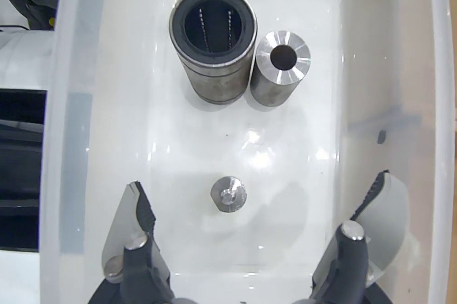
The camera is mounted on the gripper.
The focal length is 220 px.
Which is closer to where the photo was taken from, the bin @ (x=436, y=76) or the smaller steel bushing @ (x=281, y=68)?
The bin is nearer.
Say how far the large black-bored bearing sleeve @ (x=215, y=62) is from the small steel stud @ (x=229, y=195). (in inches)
About 3.2 in apart.
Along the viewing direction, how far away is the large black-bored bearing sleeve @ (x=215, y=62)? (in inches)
Around 5.0 in.
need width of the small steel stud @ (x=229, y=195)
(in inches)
Close to 0.9 in.
